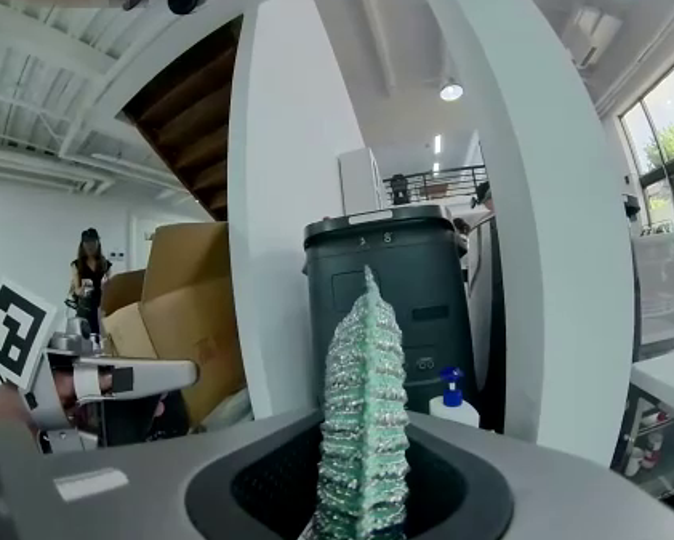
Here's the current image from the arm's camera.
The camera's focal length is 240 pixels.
how far is it the surface at [266, 332] to the surface at [455, 430]
(Unit: m) Round it. Answer: 0.83
With the surface at [477, 90] as zero, what's the depth of the surface at [266, 332] in m? Round it. Answer: 0.36
The surface at [501, 156] further away than the surface at [402, 96]? (yes/no) Answer: no
depth of the surface at [231, 378]
(Unit: m) Round it. Answer: 0.88
If I'm looking through this camera, how far away is the surface at [280, 125] in m? Round it. Answer: 1.09
Quick one: depth of the surface at [455, 430] in m? Round it. Answer: 0.07
